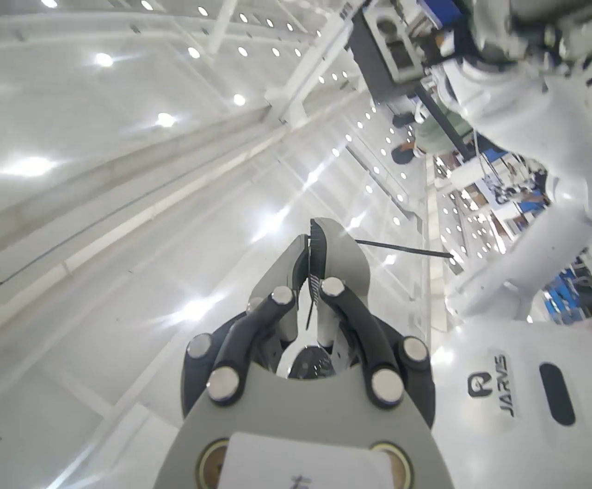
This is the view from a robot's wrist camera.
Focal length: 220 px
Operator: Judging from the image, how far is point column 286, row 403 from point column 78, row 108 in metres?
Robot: 4.91
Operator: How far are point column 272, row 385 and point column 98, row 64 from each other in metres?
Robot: 5.57
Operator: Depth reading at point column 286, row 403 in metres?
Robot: 0.06
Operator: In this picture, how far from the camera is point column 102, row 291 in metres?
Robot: 3.38
